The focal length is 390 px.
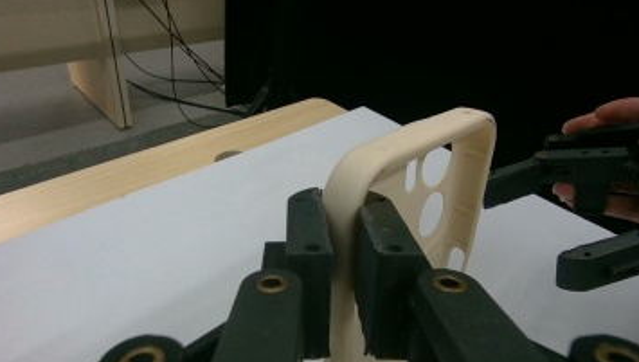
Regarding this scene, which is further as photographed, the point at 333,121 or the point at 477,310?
the point at 333,121

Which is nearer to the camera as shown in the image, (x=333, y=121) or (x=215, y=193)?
(x=215, y=193)

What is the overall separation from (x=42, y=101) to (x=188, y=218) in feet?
6.28

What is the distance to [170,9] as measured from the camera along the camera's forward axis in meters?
1.57

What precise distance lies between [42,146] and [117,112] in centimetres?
32.6

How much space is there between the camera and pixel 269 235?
382mm

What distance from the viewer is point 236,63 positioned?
1580mm

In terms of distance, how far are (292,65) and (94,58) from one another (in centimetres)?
78.1

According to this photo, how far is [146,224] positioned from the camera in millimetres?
369

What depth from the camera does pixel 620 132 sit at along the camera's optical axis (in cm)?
25.5

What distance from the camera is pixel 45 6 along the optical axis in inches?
51.29

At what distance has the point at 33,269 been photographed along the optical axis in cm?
30.7

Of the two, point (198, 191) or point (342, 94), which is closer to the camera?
point (198, 191)

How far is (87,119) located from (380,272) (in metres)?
2.02

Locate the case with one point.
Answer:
[427, 184]

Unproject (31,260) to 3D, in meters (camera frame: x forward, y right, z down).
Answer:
(0.315, -0.243, 0.067)

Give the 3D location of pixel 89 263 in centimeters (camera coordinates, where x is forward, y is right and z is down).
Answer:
(32.1, -19.6, 7.0)

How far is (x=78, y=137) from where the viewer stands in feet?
5.35
